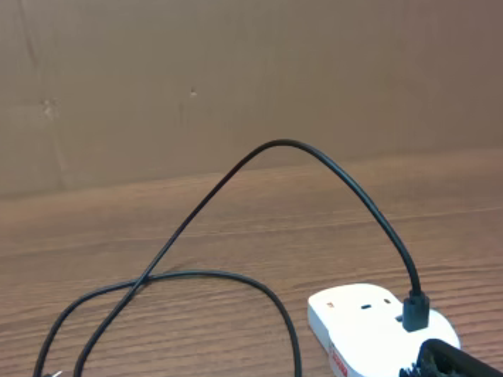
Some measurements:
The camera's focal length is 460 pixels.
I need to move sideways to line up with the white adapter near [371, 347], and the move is 10.0cm to the right.
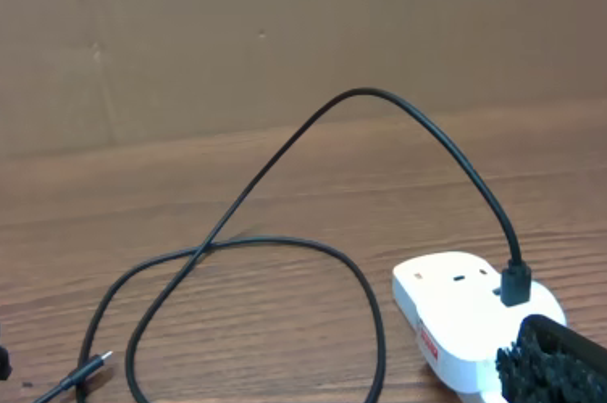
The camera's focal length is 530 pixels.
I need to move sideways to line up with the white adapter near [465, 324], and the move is 10.0cm to the right.
